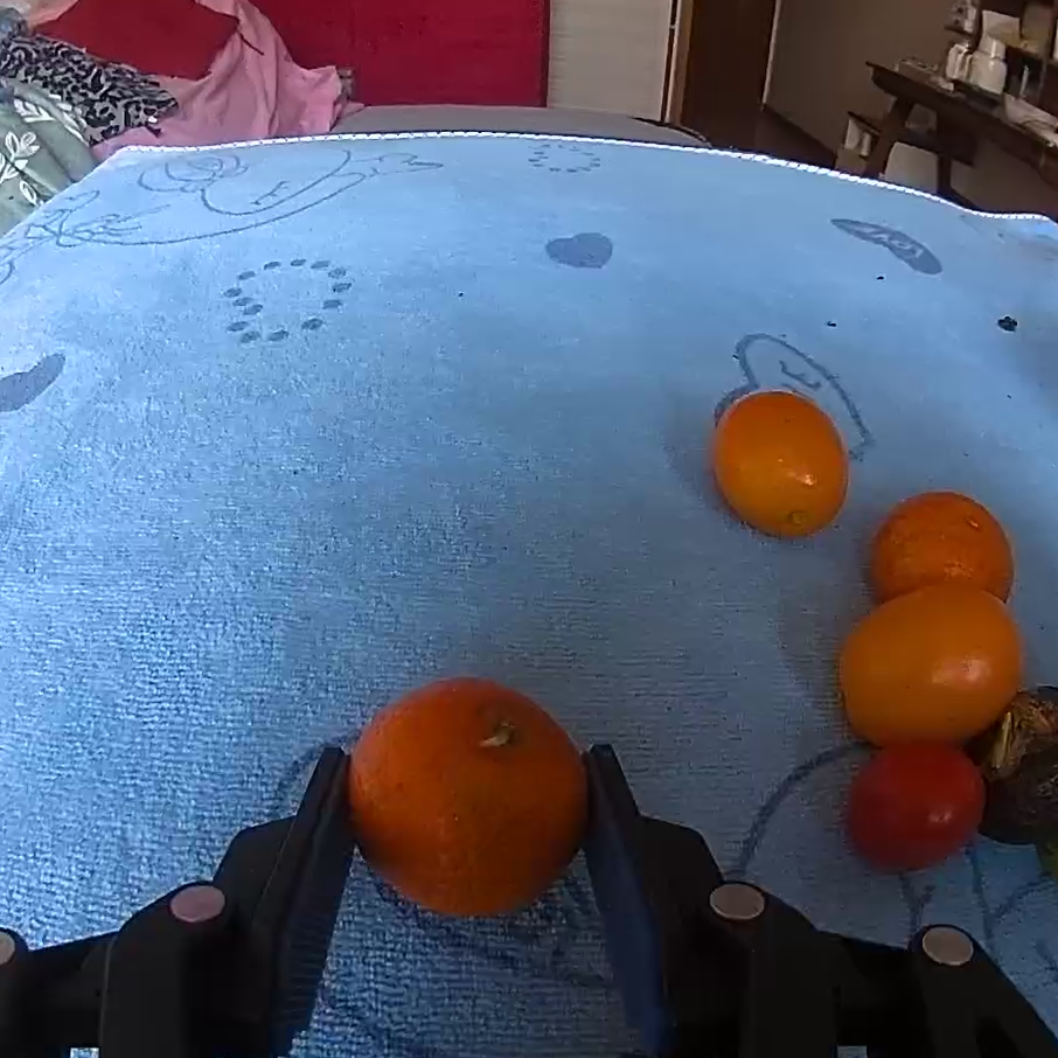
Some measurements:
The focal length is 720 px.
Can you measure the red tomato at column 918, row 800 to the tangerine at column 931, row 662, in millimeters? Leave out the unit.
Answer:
29
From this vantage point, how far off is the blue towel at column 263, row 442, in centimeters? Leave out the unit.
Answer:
19.8
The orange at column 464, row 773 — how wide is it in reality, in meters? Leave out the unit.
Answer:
0.036
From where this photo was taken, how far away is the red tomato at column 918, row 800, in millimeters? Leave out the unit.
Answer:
110
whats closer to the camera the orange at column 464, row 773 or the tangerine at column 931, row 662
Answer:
orange
